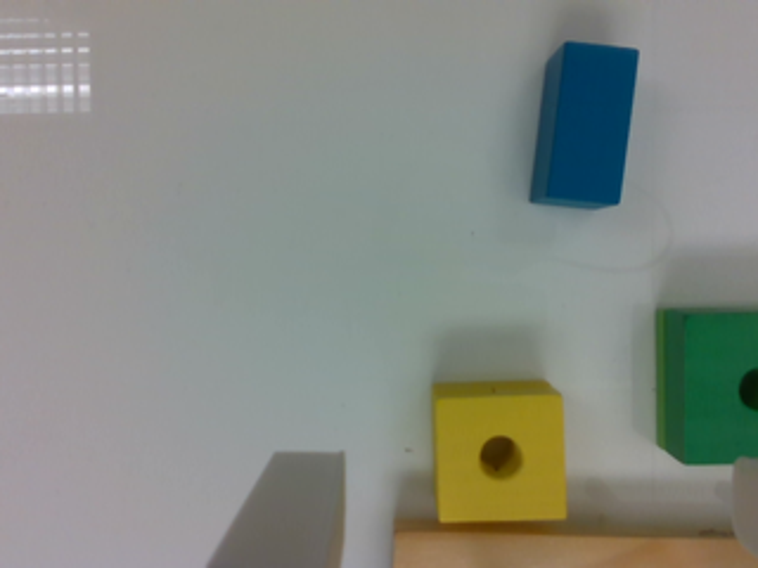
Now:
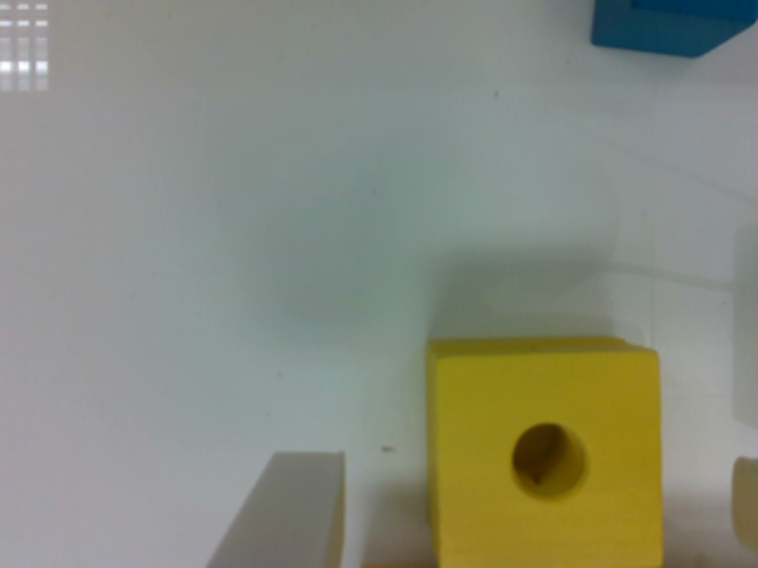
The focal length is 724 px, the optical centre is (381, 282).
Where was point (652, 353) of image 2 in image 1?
[559, 396]
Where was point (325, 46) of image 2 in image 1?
[366, 206]
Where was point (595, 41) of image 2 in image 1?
[532, 200]
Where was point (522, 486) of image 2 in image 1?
[485, 472]
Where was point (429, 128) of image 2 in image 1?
[430, 255]
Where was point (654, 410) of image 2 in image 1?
[561, 428]
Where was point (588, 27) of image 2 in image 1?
[527, 191]
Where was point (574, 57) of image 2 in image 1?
[518, 210]
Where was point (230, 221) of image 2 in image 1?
[310, 313]
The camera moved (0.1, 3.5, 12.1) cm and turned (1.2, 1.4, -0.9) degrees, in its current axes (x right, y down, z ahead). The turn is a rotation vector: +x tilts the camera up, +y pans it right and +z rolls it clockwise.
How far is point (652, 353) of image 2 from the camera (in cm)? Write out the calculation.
Match in image 1: (559, 396)
Lens distortion: small
Without the rotation = (559, 396) rotated by (-1.2, -1.4, 0.9) degrees = (539, 414)
Parallax in x = 539 - 652 = -113 px
Pixels from centre = 539 - 381 = 158 px
Depth = (focal length * move right - pixels from centre * move ahead) / parallax = (724 * 0.1 - 158 * 12.1) / (-113) = (72.4 - 1911.8) / (-113) = -1839.4 / (-113) = 16.3 cm
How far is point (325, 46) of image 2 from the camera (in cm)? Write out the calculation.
Match in image 1: (366, 206)
Lens distortion: small
Without the rotation = (366, 206) rotated by (-1.2, -1.4, 0.9) degrees = (349, 221)
Parallax in y = 221 - 46 = 175 px
Pixels from centre = 221 - 282 = -61 px
Depth = (focal length * move down - pixels from centre * move ahead) / parallax = (724 * 3.5 - (-61) * 12.1) / 175 = (2534 - (-738.1)) / 175 = 3272.1 / 175 = 18.7 cm
